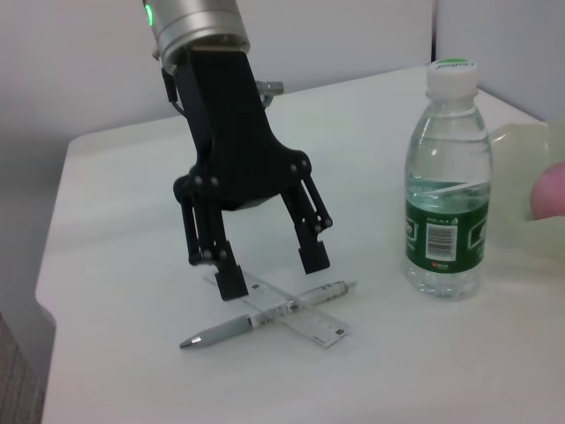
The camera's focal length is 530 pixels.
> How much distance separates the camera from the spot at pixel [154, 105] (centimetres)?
Approximately 86.4 cm.
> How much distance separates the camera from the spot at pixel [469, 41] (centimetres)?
Approximately 80.8 cm.
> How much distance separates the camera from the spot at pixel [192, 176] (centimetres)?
Approximately 32.7 cm.
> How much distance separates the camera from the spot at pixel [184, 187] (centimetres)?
Approximately 33.7 cm.
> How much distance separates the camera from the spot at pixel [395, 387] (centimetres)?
Approximately 35.3 cm.
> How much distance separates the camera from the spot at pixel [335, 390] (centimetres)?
Approximately 35.5 cm.
